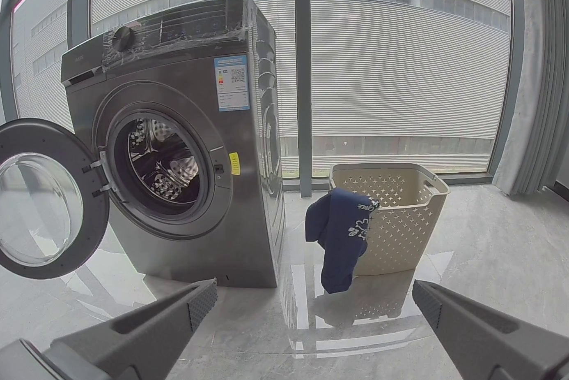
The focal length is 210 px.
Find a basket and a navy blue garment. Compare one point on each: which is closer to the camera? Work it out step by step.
Basket: pixel (411, 195), depth ≈ 83.0 cm
Navy blue garment: pixel (337, 220), depth ≈ 57.5 cm
Compare the depths: 57.5 < 83.0
Closer to the camera: navy blue garment
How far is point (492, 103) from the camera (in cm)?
119.1
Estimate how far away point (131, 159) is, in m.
0.552
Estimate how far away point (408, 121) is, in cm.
123.6
